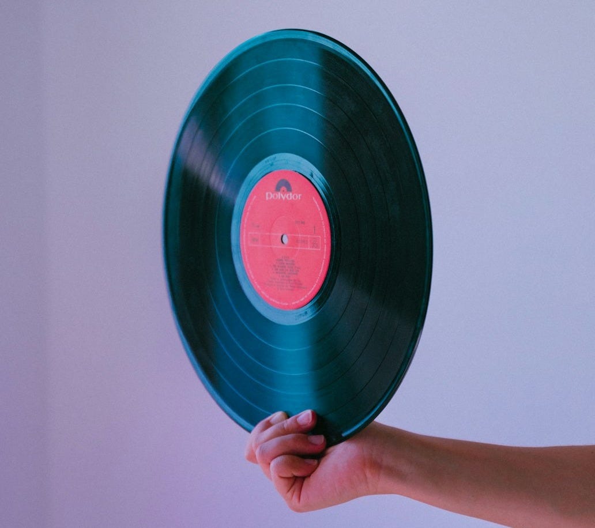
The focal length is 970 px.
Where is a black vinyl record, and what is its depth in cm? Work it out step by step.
Pixel: (297, 234)
Endpoints: (285, 30), (330, 443)
Apparent size = √((330 − 285)² + (443 − 30)²) = 415 px
Real size ≈ 29.8 cm
Distance = focal length × real size ÷ apparent size = 970 × 29.8 ÷ 415 = 69.7 cm
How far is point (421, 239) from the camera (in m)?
0.614
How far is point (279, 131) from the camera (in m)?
0.695
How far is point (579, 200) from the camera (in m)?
0.896
